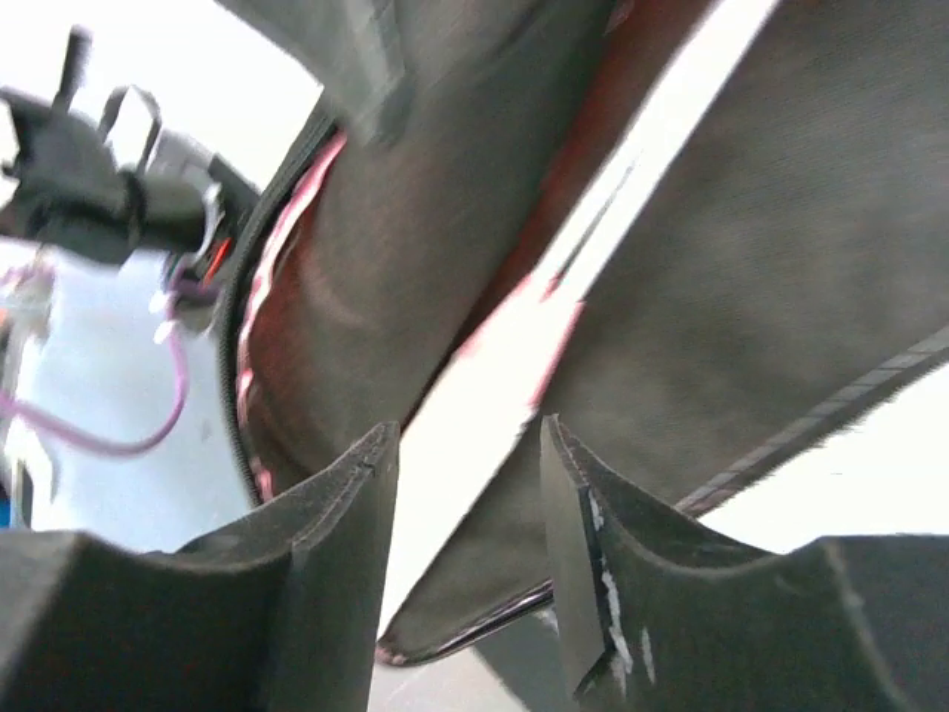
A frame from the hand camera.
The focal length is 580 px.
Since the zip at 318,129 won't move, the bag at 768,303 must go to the left in the image to meet it.
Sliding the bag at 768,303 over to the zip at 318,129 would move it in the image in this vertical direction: up.
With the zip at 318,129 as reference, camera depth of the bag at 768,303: farther.
